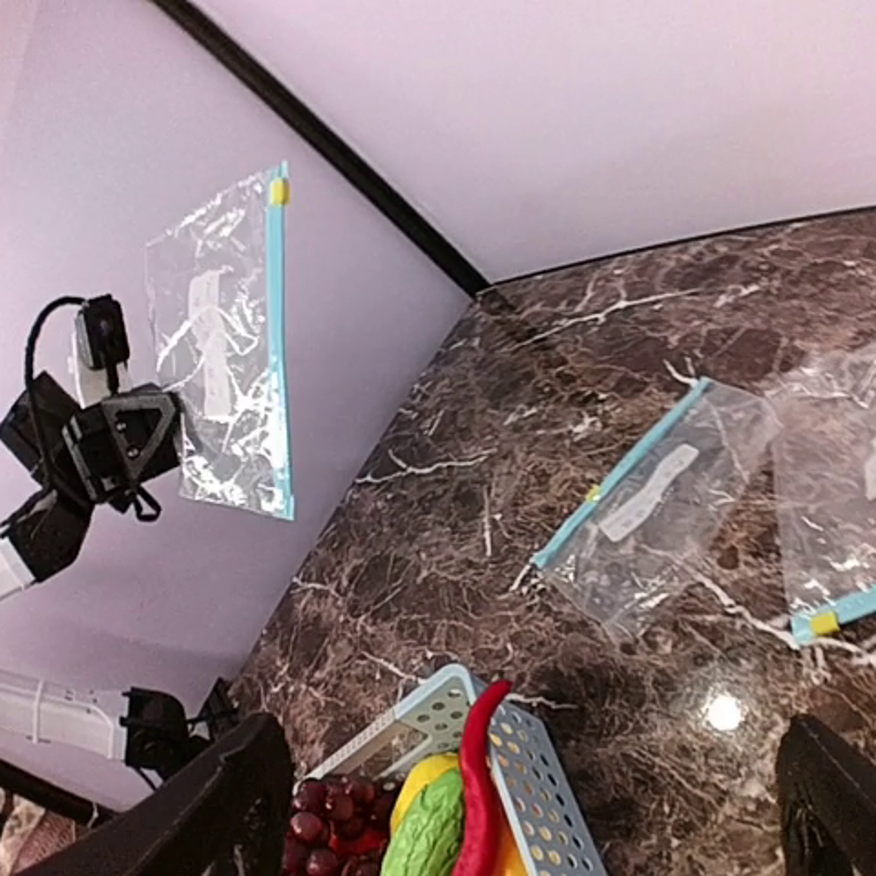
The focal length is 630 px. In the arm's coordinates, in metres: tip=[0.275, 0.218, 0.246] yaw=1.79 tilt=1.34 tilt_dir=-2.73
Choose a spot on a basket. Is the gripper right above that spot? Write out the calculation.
Basket: at (542, 813)
Spot straight below the gripper: (857, 849)
Error right in the image ≈ -0.148 m
Error up in the image ≈ 0.048 m
Image right, in the arm's axes = (cos(yaw), sin(yaw)) = (cos(1.79), sin(1.79)) = (-0.217, 0.976)
Image up, in the arm's axes = (-sin(yaw), cos(yaw)) = (-0.976, -0.217)
Move = error right * image right + error up * image up = -0.148 * (-0.217, 0.976) + 0.048 * (-0.976, -0.217) = (-0.015, -0.155) m
Goal = tip + move = (0.275, 0.218) + (-0.015, -0.155) = (0.260, 0.063) m
Distance to move = sqrt((-0.015)^2 + (-0.155)^2) = 0.156 m
Lined up (within 0.02 m)? 0.156 >= 0.02, so no
